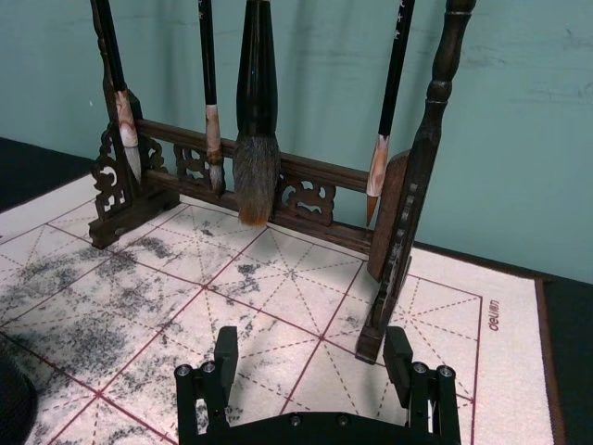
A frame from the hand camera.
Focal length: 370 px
Question: hey which is further back, pixel <309, 297> or pixel <353, 128>
A) pixel <353, 128>
B) pixel <309, 297>
Answer: A

Question: Which one's further back, pixel <540, 274> or pixel <556, 80>?
A) pixel <540, 274>
B) pixel <556, 80>
Answer: A

Question: I want the one farther from the camera, pixel <186, 336> or pixel <232, 220>.
A) pixel <232, 220>
B) pixel <186, 336>
Answer: A

Question: How far does the camera sit from pixel <305, 85>?
A) 70.9 centimetres
B) 34.2 centimetres
Answer: B

